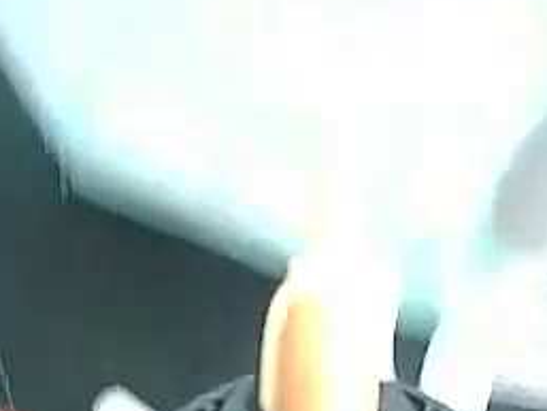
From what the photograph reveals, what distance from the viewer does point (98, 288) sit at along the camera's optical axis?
0.912 feet

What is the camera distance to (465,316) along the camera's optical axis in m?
0.286

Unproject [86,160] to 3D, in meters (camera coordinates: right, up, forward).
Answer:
(-0.055, 0.013, 0.290)

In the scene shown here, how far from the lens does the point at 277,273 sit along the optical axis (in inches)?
11.22

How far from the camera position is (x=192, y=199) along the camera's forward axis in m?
0.291

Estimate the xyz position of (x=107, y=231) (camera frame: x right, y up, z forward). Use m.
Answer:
(-0.048, -0.008, 0.285)

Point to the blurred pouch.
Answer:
(316, 41)

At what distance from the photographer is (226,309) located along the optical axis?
0.279 metres

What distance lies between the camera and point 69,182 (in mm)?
291

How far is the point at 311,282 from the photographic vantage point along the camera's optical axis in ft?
0.419

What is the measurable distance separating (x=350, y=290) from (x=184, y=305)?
0.156 m

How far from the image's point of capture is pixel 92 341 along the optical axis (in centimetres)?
27.2

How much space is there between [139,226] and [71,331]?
36 millimetres
